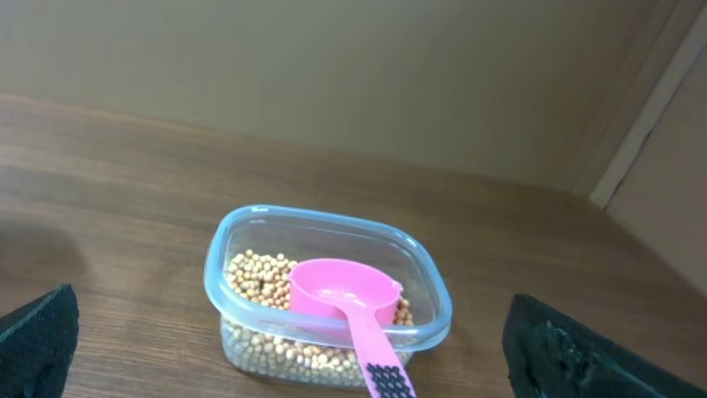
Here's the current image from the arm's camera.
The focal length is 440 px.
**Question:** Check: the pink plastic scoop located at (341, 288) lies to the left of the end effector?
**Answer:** No

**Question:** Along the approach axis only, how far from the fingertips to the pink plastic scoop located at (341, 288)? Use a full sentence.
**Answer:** The axial distance from the jaws to the pink plastic scoop located at (341, 288) is 7.2 inches.

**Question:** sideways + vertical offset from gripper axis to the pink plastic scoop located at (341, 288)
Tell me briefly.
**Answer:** Move 1.4 inches right and 6.1 inches down.

